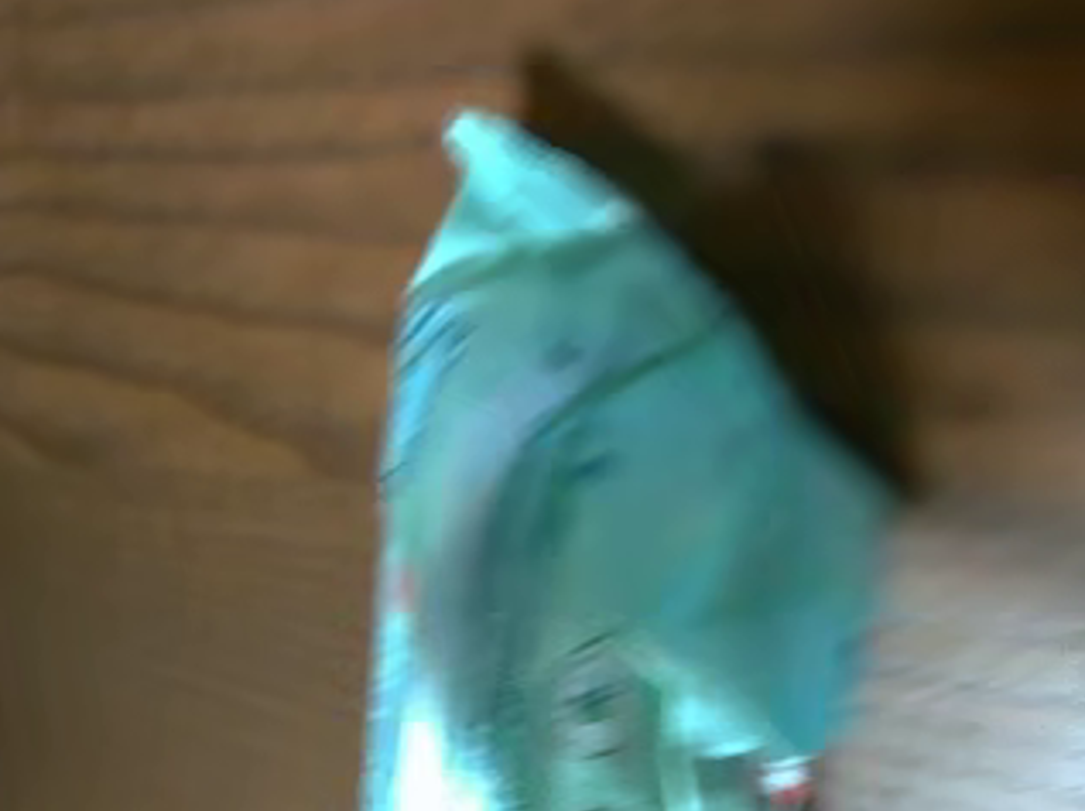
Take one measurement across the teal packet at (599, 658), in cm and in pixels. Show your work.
Actual size ≈ 4.9 cm
Edge pixels: (377, 636), (850, 683)
Apparent size = √((850 − 377)² + (683 − 636)²) = 475 px
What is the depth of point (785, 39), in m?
0.11
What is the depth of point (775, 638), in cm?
10.7
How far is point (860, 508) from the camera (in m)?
0.12
